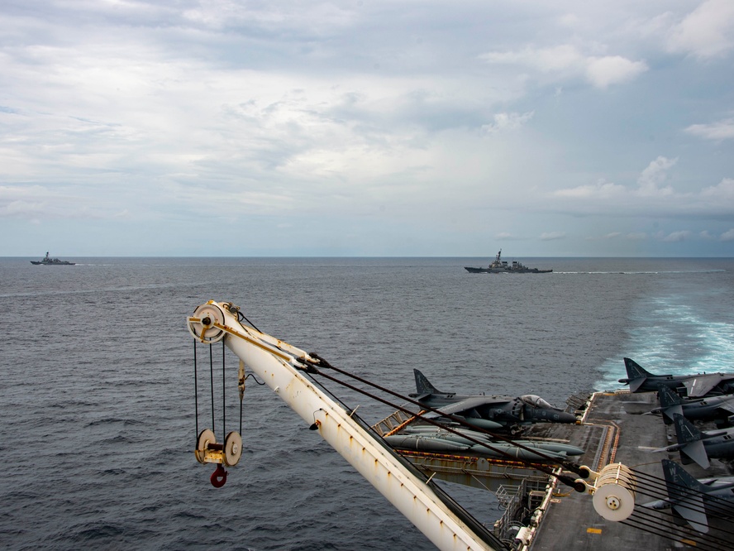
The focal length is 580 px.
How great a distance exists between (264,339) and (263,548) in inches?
861

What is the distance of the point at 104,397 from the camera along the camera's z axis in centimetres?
6430

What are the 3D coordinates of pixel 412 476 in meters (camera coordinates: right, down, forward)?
(1.36, 6.12, 17.49)

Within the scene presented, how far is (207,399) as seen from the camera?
65.1 m

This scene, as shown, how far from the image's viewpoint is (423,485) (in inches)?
686

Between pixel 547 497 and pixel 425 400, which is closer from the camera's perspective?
pixel 547 497

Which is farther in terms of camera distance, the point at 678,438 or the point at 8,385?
the point at 8,385

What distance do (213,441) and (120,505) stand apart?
26.9 m

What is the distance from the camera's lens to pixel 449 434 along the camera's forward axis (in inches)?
1745

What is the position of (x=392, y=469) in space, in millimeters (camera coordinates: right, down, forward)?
(755, 5847, 17340)

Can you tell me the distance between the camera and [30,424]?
5459 cm

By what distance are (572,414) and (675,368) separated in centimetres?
3738

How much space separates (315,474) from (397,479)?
31217mm

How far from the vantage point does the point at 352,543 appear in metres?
36.6

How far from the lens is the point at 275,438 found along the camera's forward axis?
5316cm

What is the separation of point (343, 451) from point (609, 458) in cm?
2986

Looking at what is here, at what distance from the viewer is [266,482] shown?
44547 mm

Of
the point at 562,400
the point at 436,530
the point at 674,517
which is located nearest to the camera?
the point at 436,530

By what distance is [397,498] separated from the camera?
1725 centimetres

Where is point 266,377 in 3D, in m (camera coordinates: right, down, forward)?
(-3.36, 3.43, 19.21)

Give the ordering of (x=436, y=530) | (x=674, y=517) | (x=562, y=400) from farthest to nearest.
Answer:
1. (x=562, y=400)
2. (x=674, y=517)
3. (x=436, y=530)

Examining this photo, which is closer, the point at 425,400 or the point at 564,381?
the point at 425,400

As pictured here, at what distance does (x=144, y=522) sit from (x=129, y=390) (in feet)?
108
